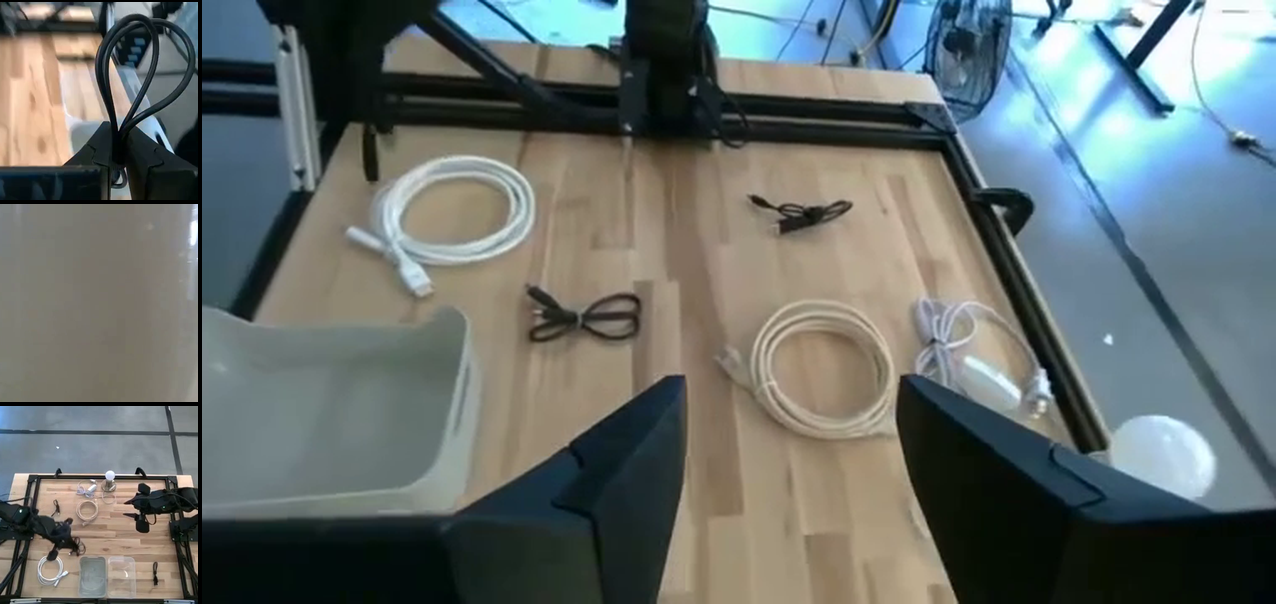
| fingertip-to-white bulb at pixel (1159,451) displacement (mm) | right 259; down 161; forward 202 |
